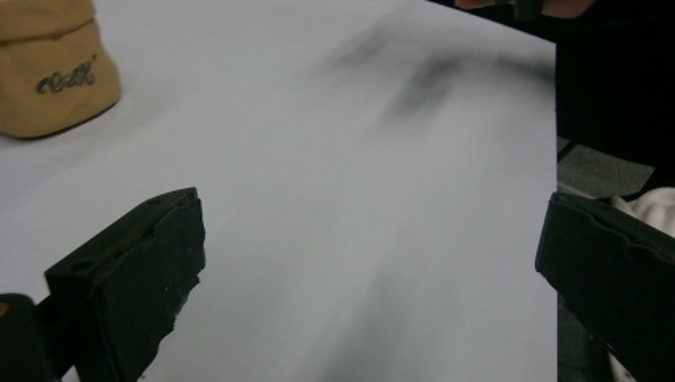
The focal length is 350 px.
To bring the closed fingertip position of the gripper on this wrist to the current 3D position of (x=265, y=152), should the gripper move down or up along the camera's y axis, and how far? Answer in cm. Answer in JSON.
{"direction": "up", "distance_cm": 3.3}

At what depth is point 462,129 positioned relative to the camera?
0.291 meters

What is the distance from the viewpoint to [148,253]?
67mm

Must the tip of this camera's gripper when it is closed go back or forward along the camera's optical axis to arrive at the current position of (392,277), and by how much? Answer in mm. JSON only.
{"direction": "forward", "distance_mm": 68}

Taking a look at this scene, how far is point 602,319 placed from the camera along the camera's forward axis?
70 mm

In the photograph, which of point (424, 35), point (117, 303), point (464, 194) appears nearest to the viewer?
point (117, 303)

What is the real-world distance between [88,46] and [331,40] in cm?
23.4

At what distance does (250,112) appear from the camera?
0.860ft

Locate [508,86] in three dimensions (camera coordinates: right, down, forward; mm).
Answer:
(182, -109, 361)

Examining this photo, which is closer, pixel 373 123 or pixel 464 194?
pixel 464 194

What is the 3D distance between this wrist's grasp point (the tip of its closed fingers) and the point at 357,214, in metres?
0.095

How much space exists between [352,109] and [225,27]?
177 mm

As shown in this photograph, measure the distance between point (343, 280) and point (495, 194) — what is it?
133 millimetres

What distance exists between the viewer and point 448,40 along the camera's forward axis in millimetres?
427

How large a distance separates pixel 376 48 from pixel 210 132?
0.224 metres

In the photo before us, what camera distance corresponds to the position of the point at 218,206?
0.643ft

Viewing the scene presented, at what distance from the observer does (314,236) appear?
0.628ft

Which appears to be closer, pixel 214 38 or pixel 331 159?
pixel 331 159

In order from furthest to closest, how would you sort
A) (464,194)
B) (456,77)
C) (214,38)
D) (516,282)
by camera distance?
(456,77) > (214,38) > (464,194) > (516,282)

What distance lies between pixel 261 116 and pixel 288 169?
0.060 meters

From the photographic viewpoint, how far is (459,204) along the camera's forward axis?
0.227 m

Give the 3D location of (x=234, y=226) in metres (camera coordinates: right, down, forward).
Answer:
(-0.055, 0.020, 0.188)

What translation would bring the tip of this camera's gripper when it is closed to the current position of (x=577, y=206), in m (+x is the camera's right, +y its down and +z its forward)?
(0.044, -0.003, -0.035)

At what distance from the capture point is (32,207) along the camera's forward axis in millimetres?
176

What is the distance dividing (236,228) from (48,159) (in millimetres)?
121

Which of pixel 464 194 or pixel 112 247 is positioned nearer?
pixel 112 247

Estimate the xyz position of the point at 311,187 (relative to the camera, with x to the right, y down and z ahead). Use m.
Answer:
(-0.015, -0.002, 0.217)
